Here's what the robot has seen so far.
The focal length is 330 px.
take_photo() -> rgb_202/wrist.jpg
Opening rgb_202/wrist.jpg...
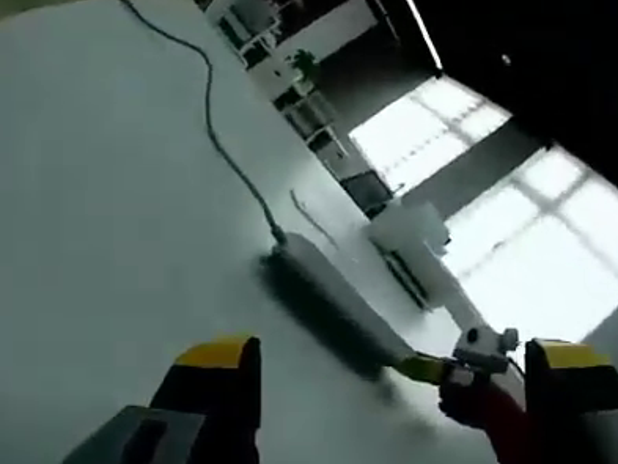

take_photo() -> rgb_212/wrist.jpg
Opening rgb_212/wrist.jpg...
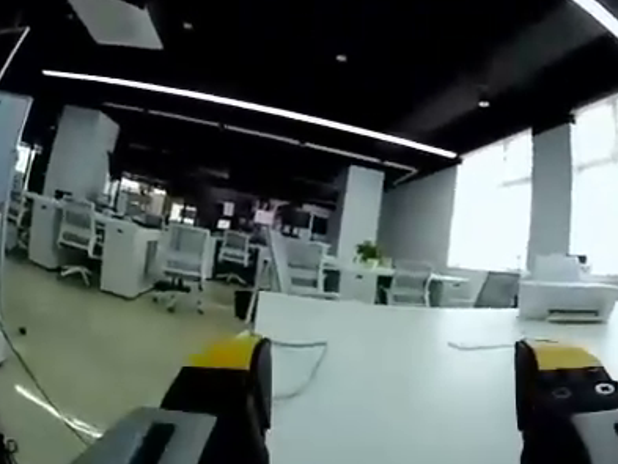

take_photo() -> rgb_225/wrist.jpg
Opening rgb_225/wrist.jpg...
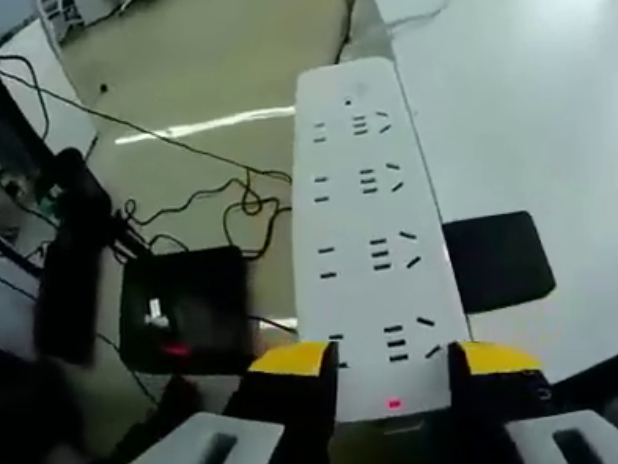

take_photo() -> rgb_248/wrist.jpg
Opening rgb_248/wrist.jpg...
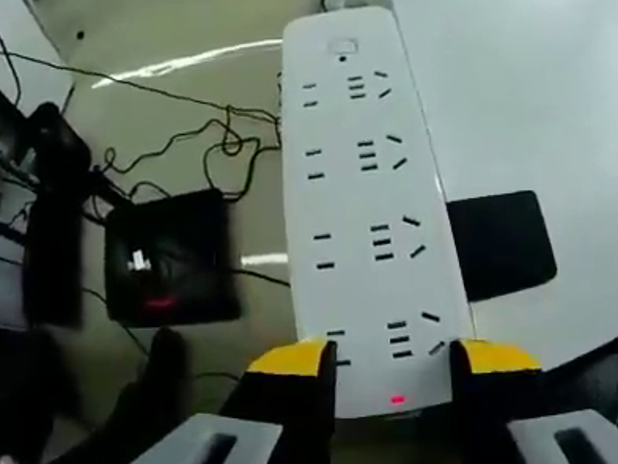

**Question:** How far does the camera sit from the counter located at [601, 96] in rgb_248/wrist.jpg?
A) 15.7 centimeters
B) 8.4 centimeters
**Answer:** A)

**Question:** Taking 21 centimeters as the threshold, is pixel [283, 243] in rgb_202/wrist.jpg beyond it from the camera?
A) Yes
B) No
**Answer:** A)

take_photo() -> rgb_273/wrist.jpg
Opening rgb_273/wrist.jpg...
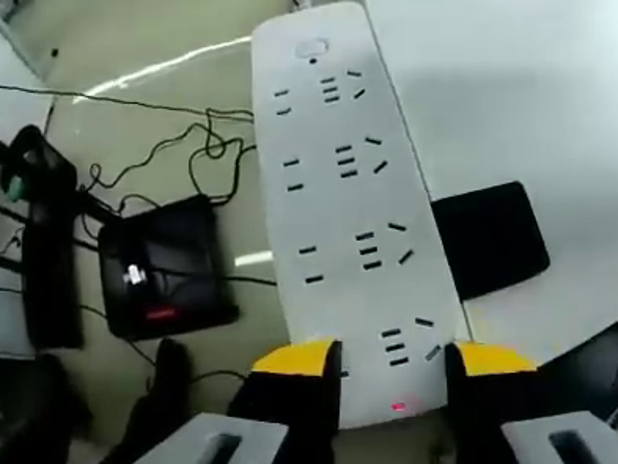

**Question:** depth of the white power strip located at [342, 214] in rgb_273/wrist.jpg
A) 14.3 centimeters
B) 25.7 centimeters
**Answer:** A)

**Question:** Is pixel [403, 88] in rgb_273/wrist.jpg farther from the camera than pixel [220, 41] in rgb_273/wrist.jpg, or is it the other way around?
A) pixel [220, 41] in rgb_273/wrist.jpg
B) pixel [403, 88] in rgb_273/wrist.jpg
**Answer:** A)

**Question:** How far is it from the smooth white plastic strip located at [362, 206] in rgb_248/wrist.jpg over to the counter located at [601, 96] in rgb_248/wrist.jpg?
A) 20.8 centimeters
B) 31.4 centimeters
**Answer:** A)

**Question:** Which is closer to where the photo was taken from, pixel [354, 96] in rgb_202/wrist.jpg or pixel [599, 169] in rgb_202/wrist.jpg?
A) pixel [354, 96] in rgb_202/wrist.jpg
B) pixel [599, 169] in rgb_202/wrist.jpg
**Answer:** B)

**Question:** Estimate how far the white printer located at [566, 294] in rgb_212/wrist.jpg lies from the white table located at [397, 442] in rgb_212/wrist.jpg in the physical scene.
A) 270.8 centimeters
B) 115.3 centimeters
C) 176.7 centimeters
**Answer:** B)

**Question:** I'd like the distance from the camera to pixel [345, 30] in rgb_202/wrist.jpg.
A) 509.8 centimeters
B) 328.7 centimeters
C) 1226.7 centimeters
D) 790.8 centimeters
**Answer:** A)

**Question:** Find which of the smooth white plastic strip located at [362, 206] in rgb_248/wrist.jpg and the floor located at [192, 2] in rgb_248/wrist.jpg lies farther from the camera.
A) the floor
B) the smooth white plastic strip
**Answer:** A)

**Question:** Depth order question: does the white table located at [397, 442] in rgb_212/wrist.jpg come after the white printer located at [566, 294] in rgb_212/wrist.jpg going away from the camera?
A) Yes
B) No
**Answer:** B)

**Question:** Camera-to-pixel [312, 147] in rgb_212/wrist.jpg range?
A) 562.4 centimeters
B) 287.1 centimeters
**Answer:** A)

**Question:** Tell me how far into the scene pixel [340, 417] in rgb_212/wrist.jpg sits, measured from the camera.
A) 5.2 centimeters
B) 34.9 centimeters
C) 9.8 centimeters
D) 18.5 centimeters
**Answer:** B)

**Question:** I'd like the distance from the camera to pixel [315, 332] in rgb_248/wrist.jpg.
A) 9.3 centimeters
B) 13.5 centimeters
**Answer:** B)

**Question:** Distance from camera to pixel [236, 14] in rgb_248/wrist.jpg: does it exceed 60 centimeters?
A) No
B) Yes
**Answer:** B)

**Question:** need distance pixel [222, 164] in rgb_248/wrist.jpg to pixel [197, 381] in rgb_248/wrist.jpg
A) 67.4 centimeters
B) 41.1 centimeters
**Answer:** A)

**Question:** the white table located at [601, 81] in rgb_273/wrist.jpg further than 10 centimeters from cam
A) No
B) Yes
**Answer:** B)

